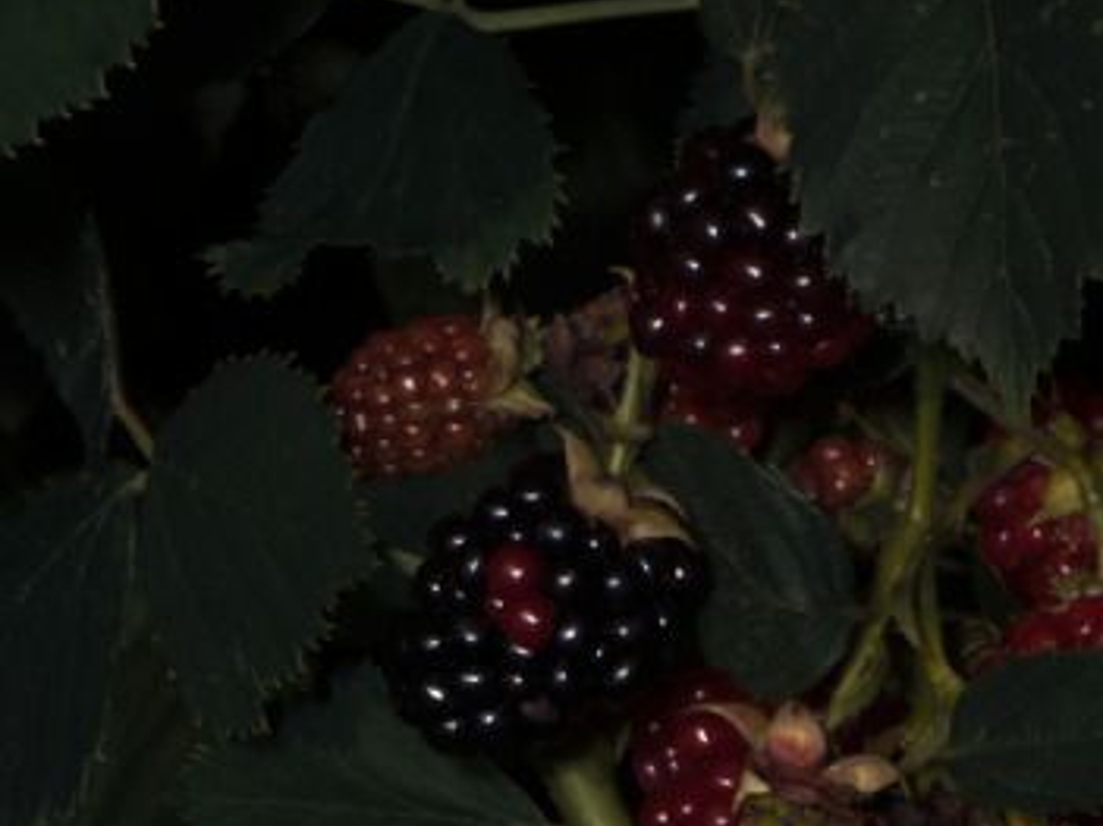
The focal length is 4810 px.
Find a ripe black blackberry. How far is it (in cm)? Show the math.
Position in the image: (542, 617)
Edge pixels: (394, 695), (689, 541)
Size in pixels = √((689 − 394)² + (695 − 541)²) = 333 px
Real size ≈ 2.2 cm
Depth = focal length × real size ÷ size in pixels = 4810 × 2.2 ÷ 333 = 31.8 cm
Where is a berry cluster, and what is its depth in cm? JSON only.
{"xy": [784, 780], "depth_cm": 32.2}
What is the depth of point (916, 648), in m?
0.33
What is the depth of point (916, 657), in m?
0.33
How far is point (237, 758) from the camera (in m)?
0.35
